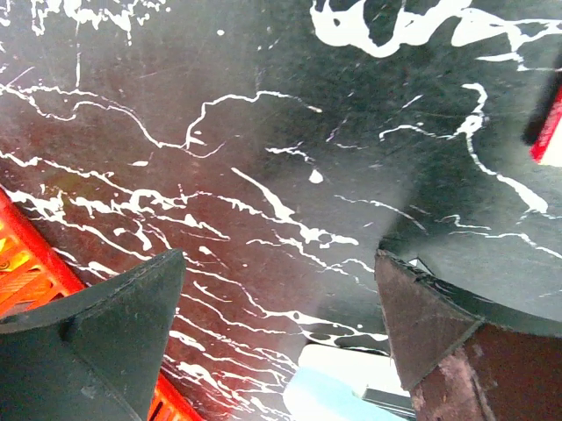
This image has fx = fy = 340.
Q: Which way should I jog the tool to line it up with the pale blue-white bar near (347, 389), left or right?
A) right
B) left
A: A)
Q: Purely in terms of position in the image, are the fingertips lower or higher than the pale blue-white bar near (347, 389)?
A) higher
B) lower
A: A)
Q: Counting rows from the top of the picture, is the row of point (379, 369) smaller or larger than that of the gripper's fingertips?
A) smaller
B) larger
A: B)
